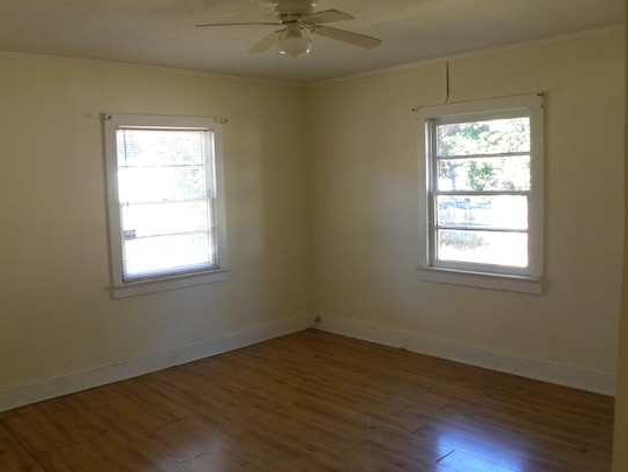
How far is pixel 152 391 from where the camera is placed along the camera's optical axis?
4417 mm

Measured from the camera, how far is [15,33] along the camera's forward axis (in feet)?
11.7

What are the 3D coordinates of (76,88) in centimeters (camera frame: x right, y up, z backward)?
(-179, 111, -438)

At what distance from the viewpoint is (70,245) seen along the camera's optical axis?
4.39 meters

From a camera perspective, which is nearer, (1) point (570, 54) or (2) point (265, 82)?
(1) point (570, 54)

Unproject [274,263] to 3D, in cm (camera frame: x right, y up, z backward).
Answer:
(-39, -28, -584)

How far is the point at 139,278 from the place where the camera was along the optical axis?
15.7 ft

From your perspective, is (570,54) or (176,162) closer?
(570,54)

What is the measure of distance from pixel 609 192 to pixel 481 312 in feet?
4.50

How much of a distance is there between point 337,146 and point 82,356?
119 inches

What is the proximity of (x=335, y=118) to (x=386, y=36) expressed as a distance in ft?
5.78

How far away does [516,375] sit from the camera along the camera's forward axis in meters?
4.57

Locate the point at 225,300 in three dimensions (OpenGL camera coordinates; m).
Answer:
(-0.82, -0.61, -5.43)

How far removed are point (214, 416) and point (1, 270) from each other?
1812 millimetres

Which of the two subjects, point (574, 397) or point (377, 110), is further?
point (377, 110)

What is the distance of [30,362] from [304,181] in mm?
3092

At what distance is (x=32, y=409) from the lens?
411cm

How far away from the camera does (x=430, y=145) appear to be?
5067mm

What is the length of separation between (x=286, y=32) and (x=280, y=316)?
3386mm

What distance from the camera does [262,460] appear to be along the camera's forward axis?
10.8 ft

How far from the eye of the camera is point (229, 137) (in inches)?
211
